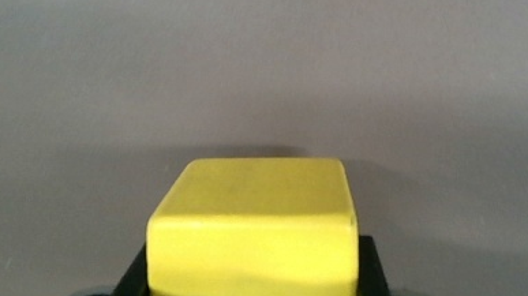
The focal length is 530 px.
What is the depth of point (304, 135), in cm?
18.6
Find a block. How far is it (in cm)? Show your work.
Position in the image: (251, 238)
Edges: (149, 278), (356, 278)
Span in the image = 356 - 149 = 207 px
Actual span ≈ 4.8 cm
Distance from the camera = focal length × actual span / span in the image = 530 × 4.8 / 207 = 12.3 cm
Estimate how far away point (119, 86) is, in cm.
18.5
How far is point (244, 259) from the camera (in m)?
0.121
